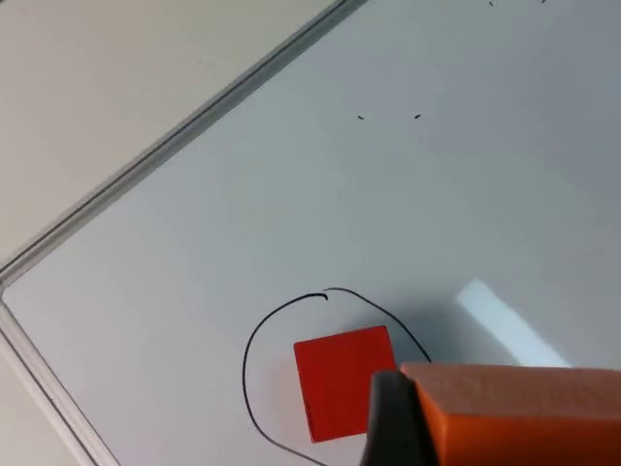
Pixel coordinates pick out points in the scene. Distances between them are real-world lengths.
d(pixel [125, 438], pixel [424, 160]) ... 254 mm
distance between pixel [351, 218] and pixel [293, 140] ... 72 mm
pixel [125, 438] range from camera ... 349 mm
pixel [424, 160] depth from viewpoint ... 398 mm
